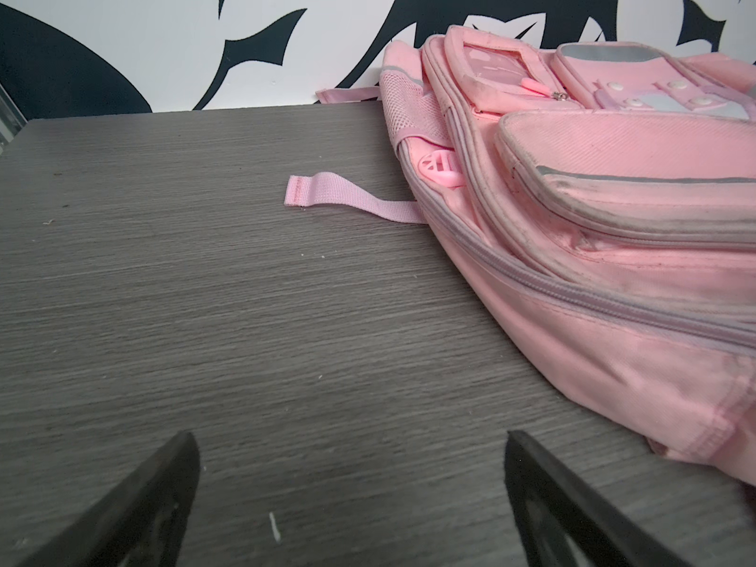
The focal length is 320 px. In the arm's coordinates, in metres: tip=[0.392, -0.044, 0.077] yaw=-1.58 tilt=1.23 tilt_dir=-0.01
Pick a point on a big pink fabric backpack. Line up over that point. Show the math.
Big pink fabric backpack: at (596, 164)
Where the gripper would land: (343, 502)
Error right in the picture: about 0.169 m
Error up in the picture: about 0.167 m
Picture right, in the arm's axes = (cos(yaw), sin(yaw)) = (cos(-1.58), sin(-1.58)) = (-0.009, -1.000)
Picture up, in the arm's axes = (-sin(yaw), cos(yaw)) = (1.000, -0.009)
Move = error right * picture right + error up * picture up = 0.169 * (-0.009, -1.000) + 0.167 * (1.000, -0.009) = (0.165, -0.171) m
Target = tip + move = (0.392, -0.044) + (0.165, -0.171) = (0.557, -0.215) m
Length of the move = sqrt(0.165^2 + (-0.171)^2) = 0.238 m
Lined up already (within 0.02 m)? 0.238 >= 0.02, so no
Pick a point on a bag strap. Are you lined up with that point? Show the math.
Bag strap: at (322, 190)
Where the gripper would land: (343, 502)
Error right in the picture: about -0.018 m
Error up in the picture: about 0.202 m
Picture right, in the arm's axes = (cos(yaw), sin(yaw)) = (cos(-1.58), sin(-1.58)) = (-0.009, -1.000)
Picture up, in the arm's axes = (-sin(yaw), cos(yaw)) = (1.000, -0.009)
Move = error right * picture right + error up * picture up = -0.018 * (-0.009, -1.000) + 0.202 * (1.000, -0.009) = (0.202, 0.016) m
Target = tip + move = (0.392, -0.044) + (0.202, 0.016) = (0.594, -0.028) m
Length of the move = sqrt(0.202^2 + 0.016^2) = 0.203 m
Lined up (within 0.02 m)? 0.203 >= 0.02, so no
